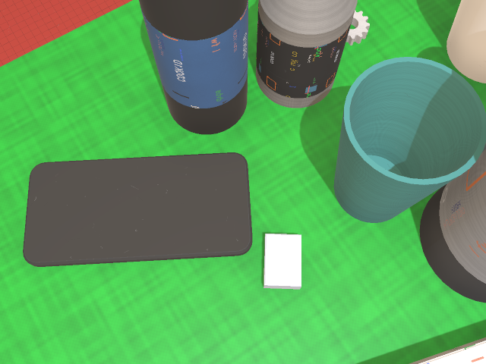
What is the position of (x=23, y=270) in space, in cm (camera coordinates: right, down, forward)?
(-14.6, 5.9, 35.9)

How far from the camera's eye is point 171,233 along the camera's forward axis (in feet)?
1.179

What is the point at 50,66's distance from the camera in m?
0.415

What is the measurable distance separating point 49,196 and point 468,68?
12.43 inches

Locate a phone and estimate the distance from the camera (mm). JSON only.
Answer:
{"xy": [137, 209], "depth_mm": 365}

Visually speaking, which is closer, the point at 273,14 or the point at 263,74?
the point at 273,14

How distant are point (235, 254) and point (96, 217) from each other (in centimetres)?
9.7

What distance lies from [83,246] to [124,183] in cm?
5.1

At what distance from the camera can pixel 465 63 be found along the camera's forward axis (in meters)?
0.399

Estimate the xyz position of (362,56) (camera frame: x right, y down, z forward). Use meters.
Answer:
(0.093, -0.097, 0.418)

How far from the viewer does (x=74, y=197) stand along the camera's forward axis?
0.369 meters

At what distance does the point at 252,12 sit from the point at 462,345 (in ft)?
0.944

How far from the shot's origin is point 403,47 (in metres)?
0.420

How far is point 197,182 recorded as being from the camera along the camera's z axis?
1.221 ft

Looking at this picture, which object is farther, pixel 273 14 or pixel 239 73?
pixel 239 73

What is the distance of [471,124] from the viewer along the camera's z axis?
0.950 ft

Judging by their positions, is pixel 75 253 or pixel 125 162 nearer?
pixel 75 253

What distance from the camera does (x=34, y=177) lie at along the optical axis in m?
0.374
